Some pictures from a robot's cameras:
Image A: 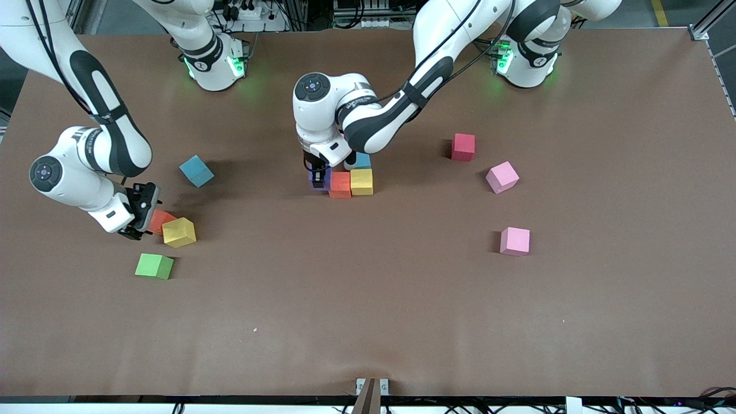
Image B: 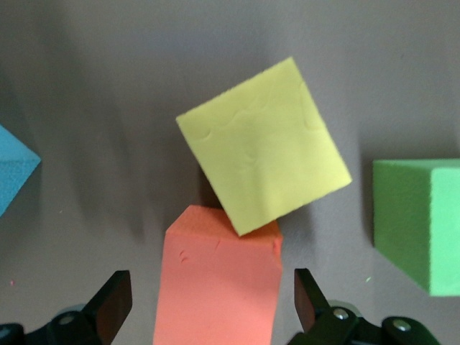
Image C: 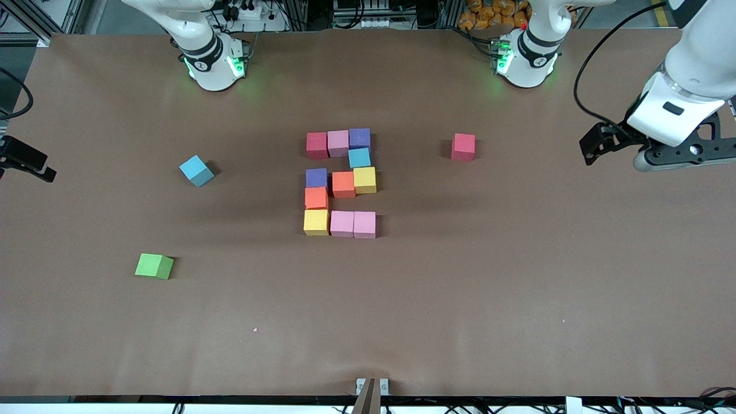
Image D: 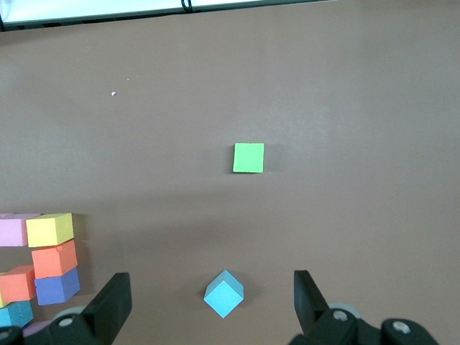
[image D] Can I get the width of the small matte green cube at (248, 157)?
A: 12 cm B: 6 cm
B: 6 cm
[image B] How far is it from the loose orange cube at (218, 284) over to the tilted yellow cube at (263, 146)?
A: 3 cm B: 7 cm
B: 7 cm
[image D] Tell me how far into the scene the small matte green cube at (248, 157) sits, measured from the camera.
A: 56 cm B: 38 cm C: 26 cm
A: 56 cm
